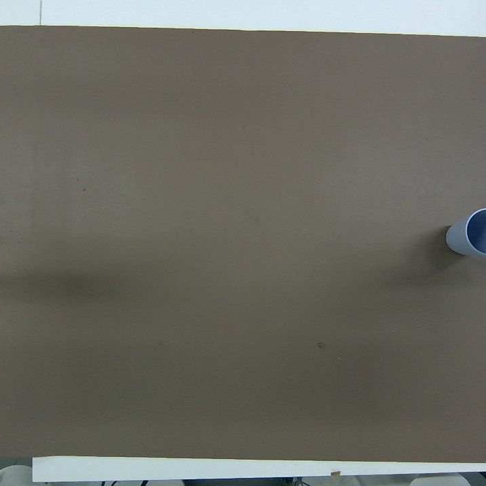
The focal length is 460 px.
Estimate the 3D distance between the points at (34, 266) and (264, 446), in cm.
52.8
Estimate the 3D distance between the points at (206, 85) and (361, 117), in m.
0.302
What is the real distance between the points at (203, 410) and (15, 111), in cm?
66.0
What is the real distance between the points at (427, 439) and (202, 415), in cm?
40.4
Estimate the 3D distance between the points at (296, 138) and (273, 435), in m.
0.546
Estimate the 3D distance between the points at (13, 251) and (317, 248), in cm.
56.0
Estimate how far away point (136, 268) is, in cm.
84.7
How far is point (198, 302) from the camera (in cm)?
84.3
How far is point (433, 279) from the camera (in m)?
0.846
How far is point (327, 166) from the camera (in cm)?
86.8
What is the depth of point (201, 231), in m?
0.851
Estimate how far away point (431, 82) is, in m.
0.881
